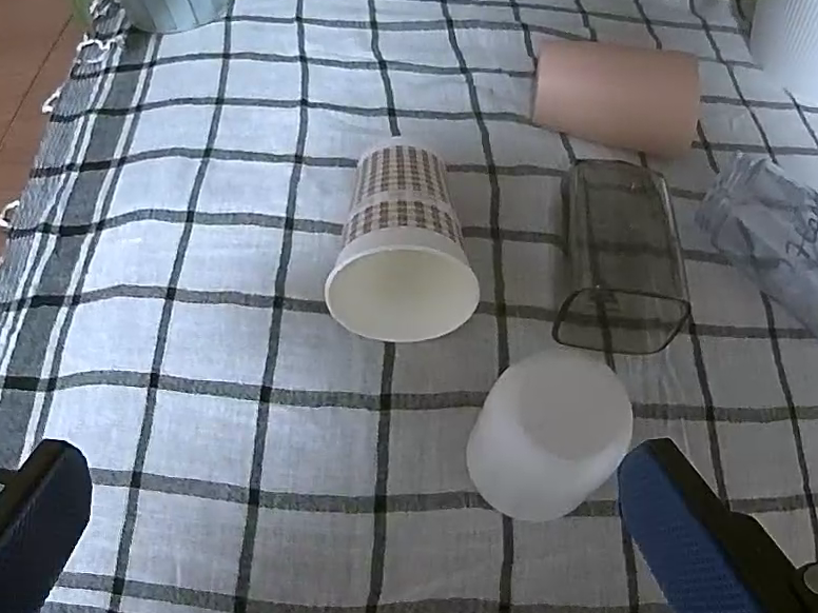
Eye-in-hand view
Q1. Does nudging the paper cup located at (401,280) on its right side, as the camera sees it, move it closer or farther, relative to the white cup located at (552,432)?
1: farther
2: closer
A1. 1

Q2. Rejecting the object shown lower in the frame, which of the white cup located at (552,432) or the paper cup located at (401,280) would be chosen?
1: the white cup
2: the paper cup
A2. 2

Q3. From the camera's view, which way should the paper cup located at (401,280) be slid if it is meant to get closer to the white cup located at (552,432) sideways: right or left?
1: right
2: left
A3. 1

